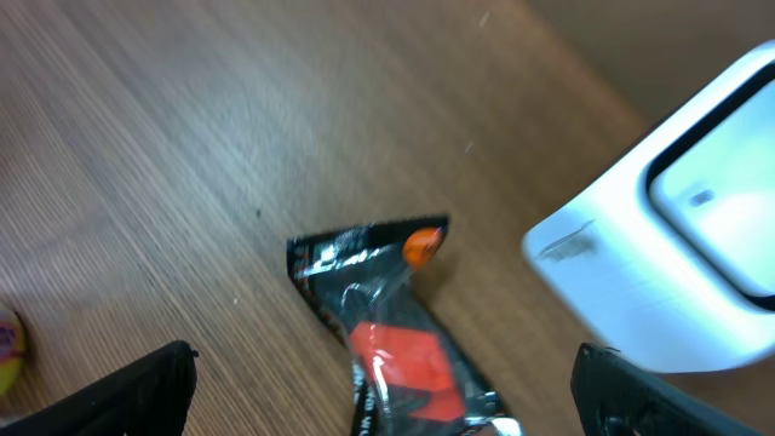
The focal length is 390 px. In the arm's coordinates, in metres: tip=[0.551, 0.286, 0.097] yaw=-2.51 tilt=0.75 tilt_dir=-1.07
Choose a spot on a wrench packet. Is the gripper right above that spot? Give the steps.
Wrench packet: at (426, 395)
Where the gripper would land: (361, 353)
Offset right in the picture ≈ 0.030 m
Offset up in the picture ≈ -0.017 m
Picture right, in the arm's axes = (cos(yaw), sin(yaw)) = (cos(-2.51), sin(-2.51)) = (-0.807, -0.590)
Picture up, in the arm's axes = (-sin(yaw), cos(yaw)) = (0.590, -0.807)
Move = offset right · picture right + offset up · picture up = 0.030 · (-0.807, -0.590) + (-0.017) · (0.590, -0.807) = (-0.034, -0.004) m
New position = tip + move = (0.551, 0.286) + (-0.034, -0.004) = (0.517, 0.282) m
Length of the move = √((-0.034)² + (-0.004)²) = 0.034 m
Lined up (within 0.02 m)? 0.034 ≥ 0.02, so no
